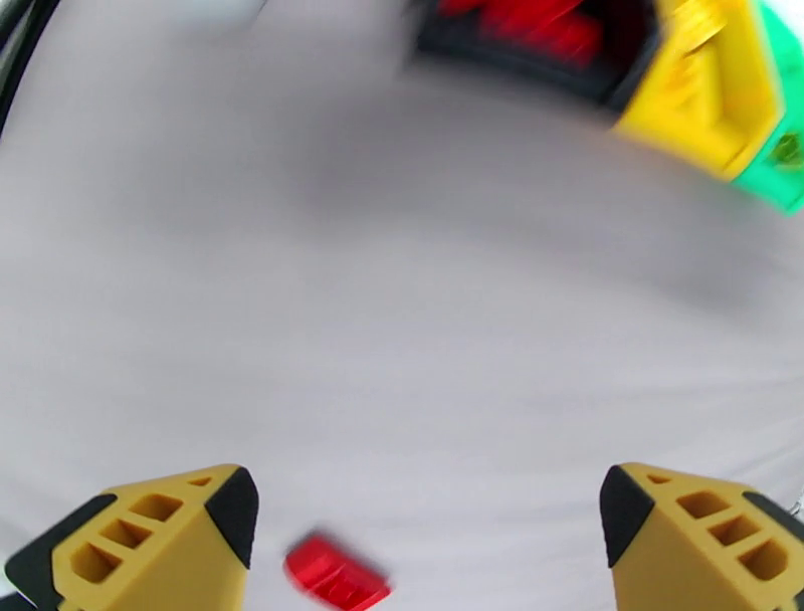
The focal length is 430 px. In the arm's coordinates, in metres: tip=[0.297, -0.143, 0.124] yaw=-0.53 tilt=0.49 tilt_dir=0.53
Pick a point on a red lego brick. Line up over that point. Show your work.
Red lego brick: at (331, 576)
Spot straight below the gripper: (357, 385)
Gap right in the picture ≈ -0.022 m
Gap up in the picture ≈ -0.105 m
Picture right, in the arm's axes = (cos(yaw), sin(yaw)) = (cos(-0.53), sin(-0.53)) = (0.863, -0.506)
Picture up, in the arm's axes = (-sin(yaw), cos(yaw)) = (0.506, 0.863)
Move = gap right × picture right + gap up × picture up = -0.022 × (0.863, -0.506) + (-0.105) × (0.506, 0.863) = (-0.072, -0.079) m
New position = tip + move = (0.297, -0.143) + (-0.072, -0.079) = (0.225, -0.222) m
Length of the move = √((-0.072)² + (-0.079)²) = 0.107 m
Lined up to begin with (within 0.02 m)? 0.107 ≥ 0.02, so no
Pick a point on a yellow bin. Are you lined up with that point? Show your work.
Yellow bin: at (708, 105)
Spot straight below the gripper: (357, 385)
Gap right in the picture ≈ 0.224 m
Gap up in the picture ≈ 0.175 m
Picture right, in the arm's axes = (cos(yaw), sin(yaw)) = (cos(-0.53), sin(-0.53)) = (0.863, -0.506)
Picture up, in the arm's axes = (-sin(yaw), cos(yaw)) = (0.506, 0.863)
Move = gap right × picture right + gap up × picture up = 0.224 × (0.863, -0.506) + 0.175 × (0.506, 0.863) = (0.282, 0.038) m
New position = tip + move = (0.297, -0.143) + (0.282, 0.038) = (0.579, -0.105) m
Length of the move = √(0.282² + 0.038²) = 0.285 m
Lined up (within 0.02 m)? 0.285 ≥ 0.02, so no
